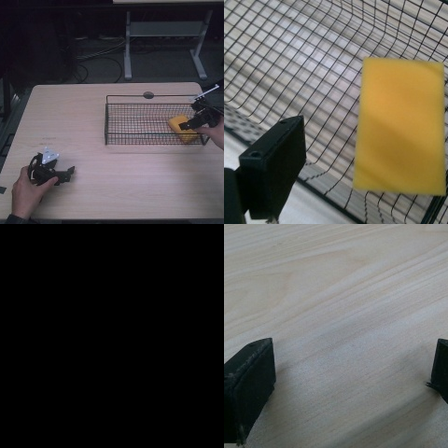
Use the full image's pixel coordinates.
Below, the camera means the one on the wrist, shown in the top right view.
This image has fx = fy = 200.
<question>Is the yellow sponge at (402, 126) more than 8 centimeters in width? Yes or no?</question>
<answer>No</answer>
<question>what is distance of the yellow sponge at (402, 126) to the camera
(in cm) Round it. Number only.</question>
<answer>15</answer>
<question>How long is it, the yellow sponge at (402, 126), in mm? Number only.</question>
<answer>102</answer>
